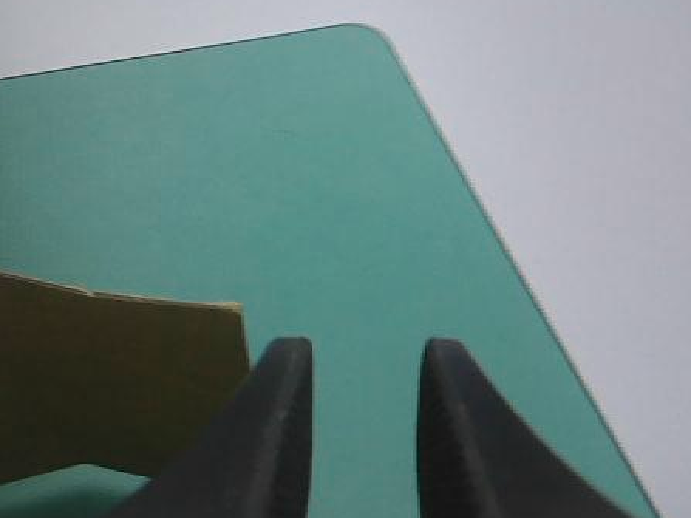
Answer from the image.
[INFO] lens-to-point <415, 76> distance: 59 cm
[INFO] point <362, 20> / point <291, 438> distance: 58 cm
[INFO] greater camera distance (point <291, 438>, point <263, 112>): point <263, 112>
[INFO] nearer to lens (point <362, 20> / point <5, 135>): point <5, 135>
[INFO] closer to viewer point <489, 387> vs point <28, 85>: point <489, 387>
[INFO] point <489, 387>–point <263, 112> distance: 49 cm
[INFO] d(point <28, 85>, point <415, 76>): 30 cm
